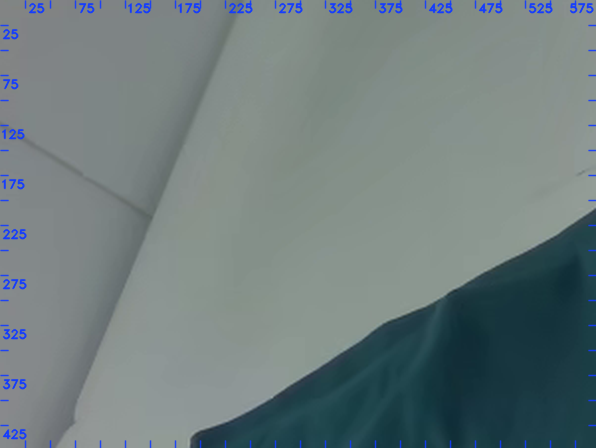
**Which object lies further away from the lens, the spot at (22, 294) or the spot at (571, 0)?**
spot at (22, 294)

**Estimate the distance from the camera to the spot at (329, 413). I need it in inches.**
23.9

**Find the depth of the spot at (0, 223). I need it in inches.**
41.3

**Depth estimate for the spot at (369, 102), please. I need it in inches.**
32.0

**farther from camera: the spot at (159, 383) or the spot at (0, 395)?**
spot at (0, 395)

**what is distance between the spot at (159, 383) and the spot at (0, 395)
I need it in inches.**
7.8

